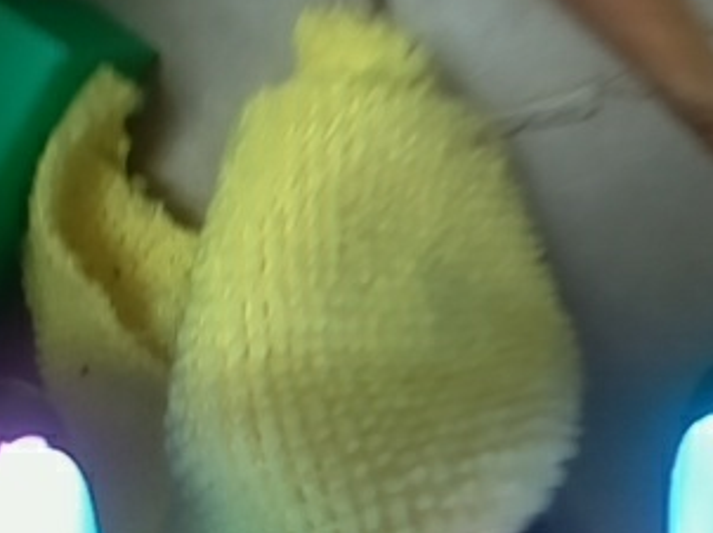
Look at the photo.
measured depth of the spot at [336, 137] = 8 centimeters.
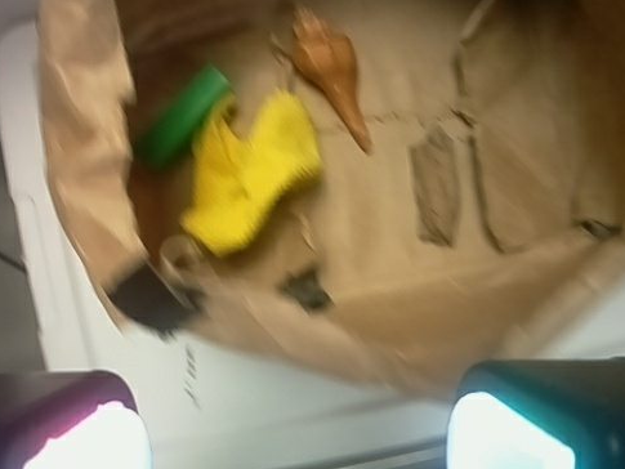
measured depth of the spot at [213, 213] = 20 centimeters.
